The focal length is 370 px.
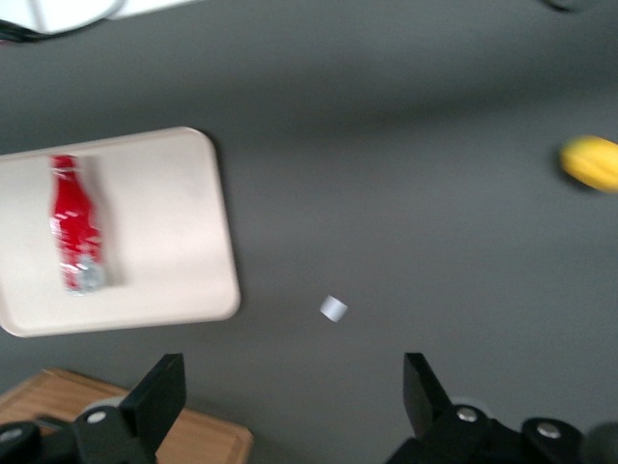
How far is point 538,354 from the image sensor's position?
1.717ft

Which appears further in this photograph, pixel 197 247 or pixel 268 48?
pixel 197 247

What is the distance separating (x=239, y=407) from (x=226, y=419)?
0.099ft

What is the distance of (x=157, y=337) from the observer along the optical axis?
1.812 ft

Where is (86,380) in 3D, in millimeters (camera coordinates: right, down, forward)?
(-347, 226, 563)

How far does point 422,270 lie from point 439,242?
0.04 m

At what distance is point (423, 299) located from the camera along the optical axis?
1.706 feet

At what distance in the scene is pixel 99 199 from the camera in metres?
0.52

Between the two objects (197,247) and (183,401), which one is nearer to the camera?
(183,401)

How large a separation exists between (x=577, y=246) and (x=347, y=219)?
0.31 metres

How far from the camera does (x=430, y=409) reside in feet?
0.34

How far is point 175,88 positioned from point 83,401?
45.3 cm

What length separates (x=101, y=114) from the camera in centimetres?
50.6

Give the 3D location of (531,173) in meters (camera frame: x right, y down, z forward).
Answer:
(0.286, -0.078, 0.485)

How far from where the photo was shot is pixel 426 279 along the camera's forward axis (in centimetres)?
51.5

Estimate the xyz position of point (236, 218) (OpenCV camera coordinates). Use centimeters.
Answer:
(-10.7, -1.9, 51.9)

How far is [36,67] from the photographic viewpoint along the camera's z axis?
499 mm

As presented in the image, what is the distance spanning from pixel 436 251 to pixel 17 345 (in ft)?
2.10

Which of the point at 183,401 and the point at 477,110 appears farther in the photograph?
the point at 477,110

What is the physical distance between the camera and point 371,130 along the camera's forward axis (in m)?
0.49

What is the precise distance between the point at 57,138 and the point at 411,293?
54.0 centimetres
